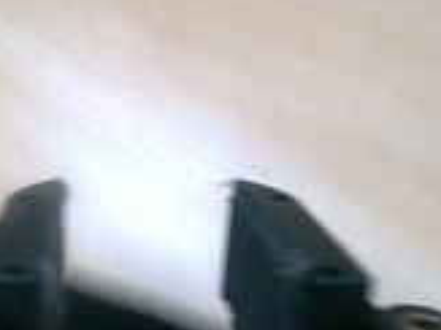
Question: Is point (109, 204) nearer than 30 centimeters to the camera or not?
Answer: Yes.

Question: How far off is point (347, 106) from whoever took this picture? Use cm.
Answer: ~21.8 centimeters.

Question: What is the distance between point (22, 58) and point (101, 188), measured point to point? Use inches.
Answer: ~2.9 inches.

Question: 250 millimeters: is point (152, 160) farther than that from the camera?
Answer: No.

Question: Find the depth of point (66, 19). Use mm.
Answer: ~243 millimeters.

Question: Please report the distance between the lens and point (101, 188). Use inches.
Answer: ~7.7 inches.

